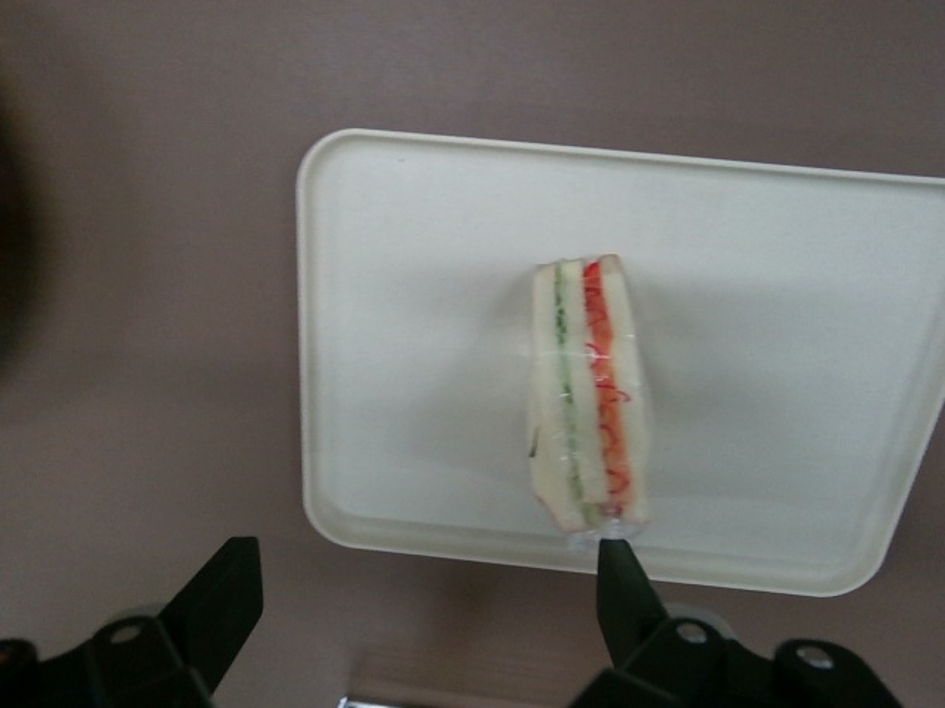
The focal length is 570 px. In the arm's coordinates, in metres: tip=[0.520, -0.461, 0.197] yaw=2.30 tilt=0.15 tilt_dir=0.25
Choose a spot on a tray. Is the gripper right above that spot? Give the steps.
Tray: pixel (768, 266)
Going straight down, the gripper lands at: (476, 352)
Offset right in the picture ≈ 0.166 m
Offset up in the picture ≈ 0.052 m
Picture right, in the arm's axes = (cos(yaw), sin(yaw)) = (cos(2.30), sin(2.30)) = (-0.666, 0.746)
Picture up, in the arm's axes = (-sin(yaw), cos(yaw)) = (-0.746, -0.666)
Move = offset right × picture right + offset up × picture up = 0.166 × (-0.666, 0.746) + 0.052 × (-0.746, -0.666) = (-0.149, 0.089) m
Goal = tip + move = (0.520, -0.461) + (-0.149, 0.089) = (0.371, -0.372) m
Length of the move = √((-0.149)² + 0.089²) = 0.174 m
Lined up (within 0.02 m)? 0.174 ≥ 0.02, so no
